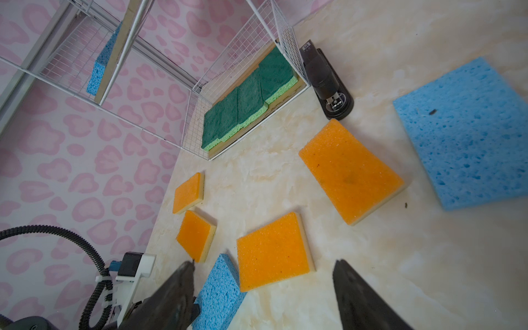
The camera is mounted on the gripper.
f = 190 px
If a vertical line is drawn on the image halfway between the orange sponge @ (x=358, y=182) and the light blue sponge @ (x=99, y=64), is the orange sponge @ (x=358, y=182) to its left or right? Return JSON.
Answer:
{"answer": "right"}
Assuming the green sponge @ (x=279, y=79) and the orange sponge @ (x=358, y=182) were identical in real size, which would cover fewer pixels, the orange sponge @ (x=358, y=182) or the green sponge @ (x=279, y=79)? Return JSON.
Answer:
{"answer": "the green sponge"}
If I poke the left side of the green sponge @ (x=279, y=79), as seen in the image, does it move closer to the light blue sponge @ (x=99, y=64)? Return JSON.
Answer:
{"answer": "no"}
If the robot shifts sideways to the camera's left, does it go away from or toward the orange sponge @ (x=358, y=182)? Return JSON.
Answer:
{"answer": "away from"}
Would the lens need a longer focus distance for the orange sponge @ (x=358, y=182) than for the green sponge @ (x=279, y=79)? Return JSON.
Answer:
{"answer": "no"}
